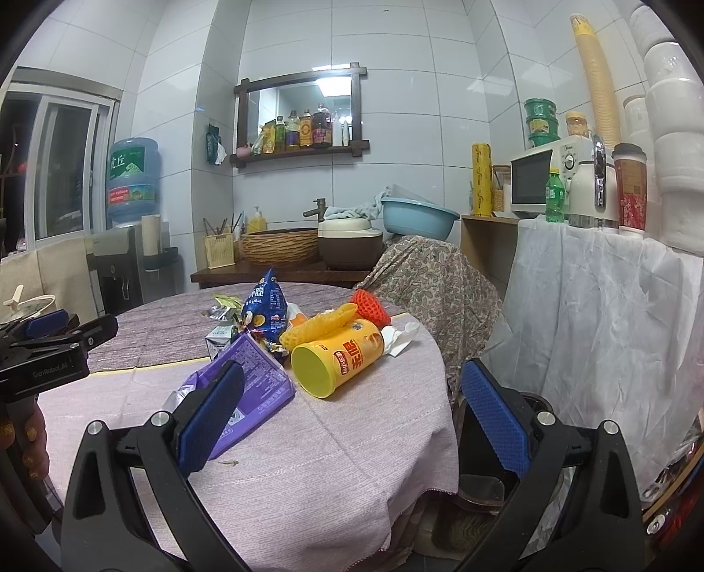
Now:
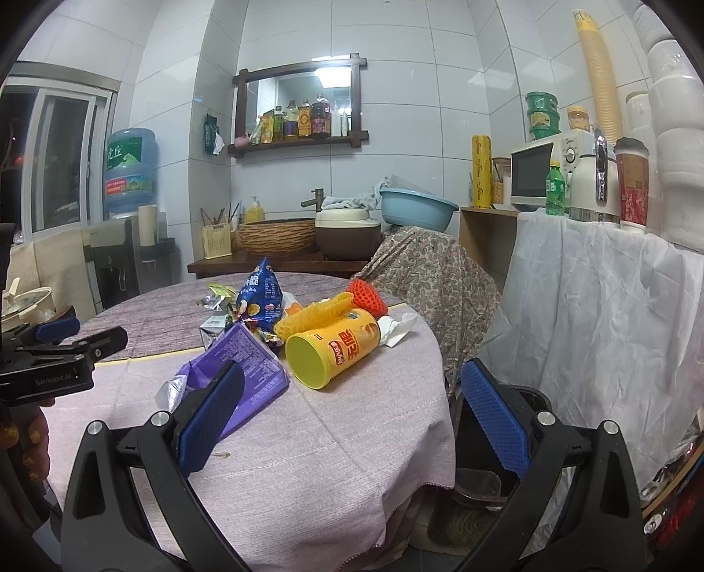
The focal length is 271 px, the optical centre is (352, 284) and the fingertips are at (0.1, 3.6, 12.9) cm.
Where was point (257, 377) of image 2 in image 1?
[263, 386]
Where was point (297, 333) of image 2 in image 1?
[303, 343]
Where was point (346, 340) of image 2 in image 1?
[351, 350]
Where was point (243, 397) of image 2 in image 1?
[246, 402]
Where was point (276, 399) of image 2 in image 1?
[282, 409]
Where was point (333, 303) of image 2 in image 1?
[338, 314]
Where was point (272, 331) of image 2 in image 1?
[277, 341]
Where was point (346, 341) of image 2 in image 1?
[351, 351]
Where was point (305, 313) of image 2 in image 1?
[310, 324]
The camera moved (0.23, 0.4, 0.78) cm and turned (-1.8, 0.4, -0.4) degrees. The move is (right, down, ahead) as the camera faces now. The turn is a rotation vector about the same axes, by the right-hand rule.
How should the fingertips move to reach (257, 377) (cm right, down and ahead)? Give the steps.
Same point in image 1: (263, 386)
Lens distortion: small
Without the rotation = (263, 386) rotated by (1.8, -0.4, 0.4) degrees = (261, 376)
Shift in x = 261 − 257 = 4 px, too small to triangulate
Estimated depth ≈ 29.9 cm
Right of the camera ≈ -11.6 cm
Down from the camera ≈ 11.2 cm
Offset = (right, down, depth) − fingertips = (-11.6, 11.2, 29.9) − (0.1, 3.6, 12.9) = (-11.7, 7.6, 17.0) cm
Between the fingers? no
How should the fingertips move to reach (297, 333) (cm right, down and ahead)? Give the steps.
Same point in image 1: (303, 343)
Lens distortion: small
Without the rotation = (303, 343) rotated by (1.8, -0.4, 0.4) degrees = (301, 334)
Shift in x = 301 − 297 = 4 px, too small to triangulate
Estimated depth ≈ 31.1 cm
Right of the camera ≈ -6.5 cm
Down from the camera ≈ 5.8 cm
Offset = (right, down, depth) − fingertips = (-6.5, 5.8, 31.1) − (0.1, 3.6, 12.9) = (-6.6, 2.2, 18.2) cm
Between the fingers? no
